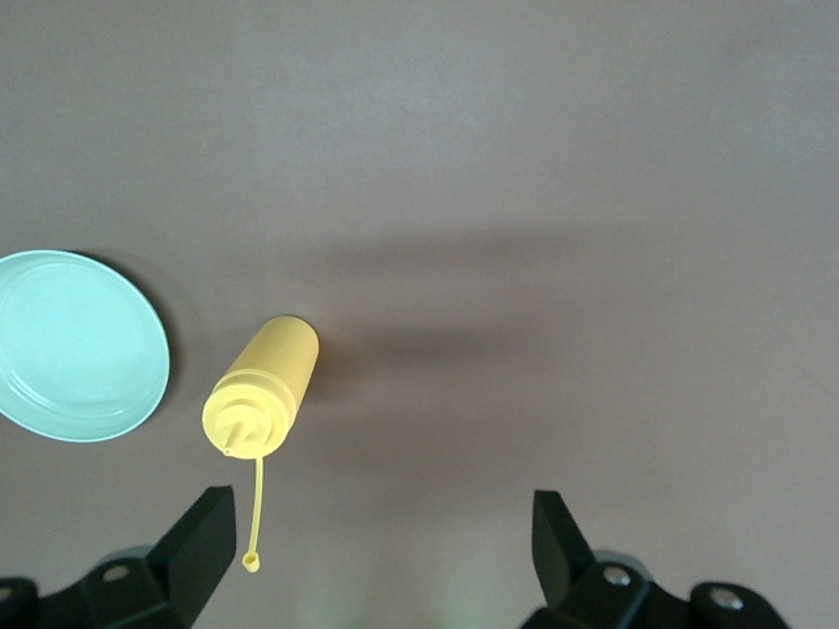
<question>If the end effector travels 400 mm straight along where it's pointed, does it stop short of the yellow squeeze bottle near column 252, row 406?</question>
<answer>Nope.</answer>
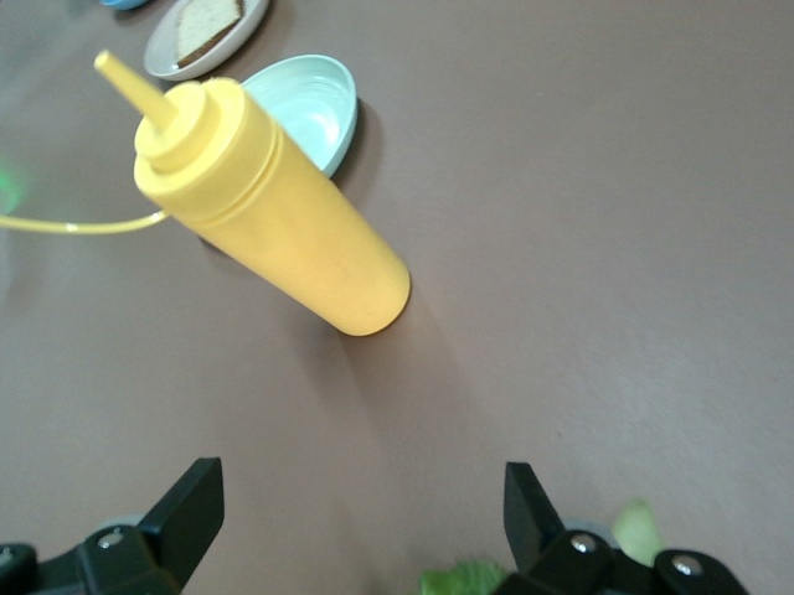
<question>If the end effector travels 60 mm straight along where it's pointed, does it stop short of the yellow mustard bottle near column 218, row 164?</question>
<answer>Nope.</answer>
